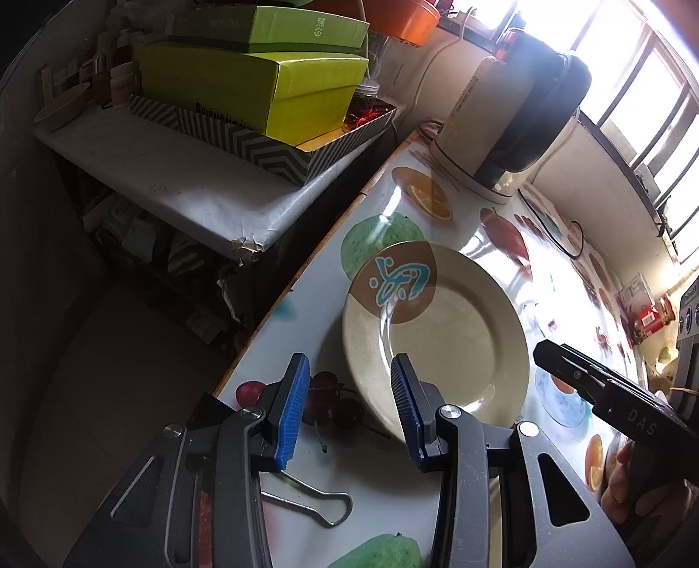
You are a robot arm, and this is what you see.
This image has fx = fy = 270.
[request] Is pixel <482, 164> located more distant from the camera compared to pixel <338, 493>?
[reply] Yes
[request] Is pixel <270, 226> or pixel <168, 400> the nearer one?
[reply] Should be pixel <270, 226>.
[request] distance from camera to pixel <407, 66>?
[reply] Somewhere near 38.1 centimeters.
[request] Pixel <542, 348> — depth?
[reply] The depth is 14.0 centimeters.
[request] From where this photo was taken, how far away is pixel <332, 285>?
[reply] Pixel <332, 285> sits about 17.2 centimeters away.
